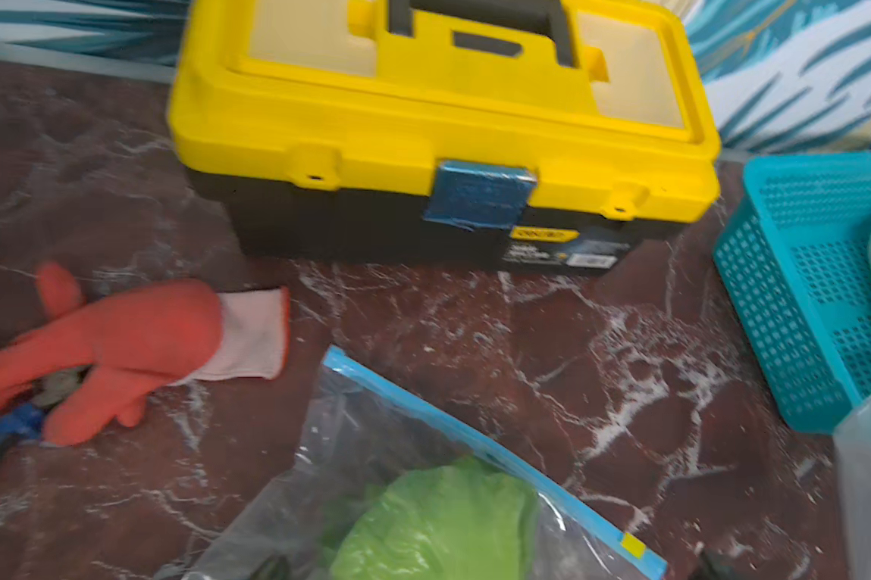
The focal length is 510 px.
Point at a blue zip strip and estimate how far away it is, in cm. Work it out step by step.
Pixel: (652, 566)
Opposite edges: (328, 350), (665, 571)
Size in pixels = sqrt((665 - 328)^2 + (571 - 350)^2) = 403 px
Actual size: about 26.6 cm
Depth = focal length * actual size / size in pixels = 510 * 26.6 / 403 = 33.7 cm
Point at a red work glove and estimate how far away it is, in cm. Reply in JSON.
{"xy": [167, 333], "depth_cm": 34.8}
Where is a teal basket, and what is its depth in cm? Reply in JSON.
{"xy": [819, 201], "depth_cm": 56.8}
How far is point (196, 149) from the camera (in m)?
0.278
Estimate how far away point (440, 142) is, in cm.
30.7
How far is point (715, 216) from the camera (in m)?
0.590
